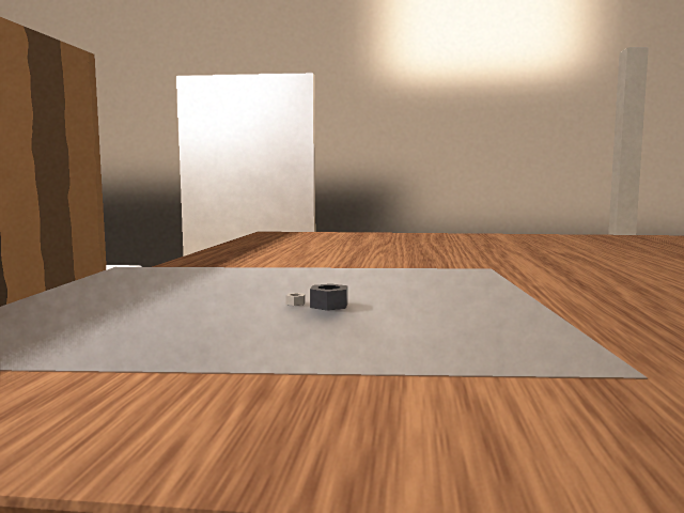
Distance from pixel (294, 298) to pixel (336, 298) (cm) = 3.2 cm
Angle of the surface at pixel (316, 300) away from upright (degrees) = 0°
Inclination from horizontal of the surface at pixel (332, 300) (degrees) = 90°
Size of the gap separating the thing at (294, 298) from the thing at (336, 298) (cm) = 0.6 cm
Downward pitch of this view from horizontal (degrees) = 8°
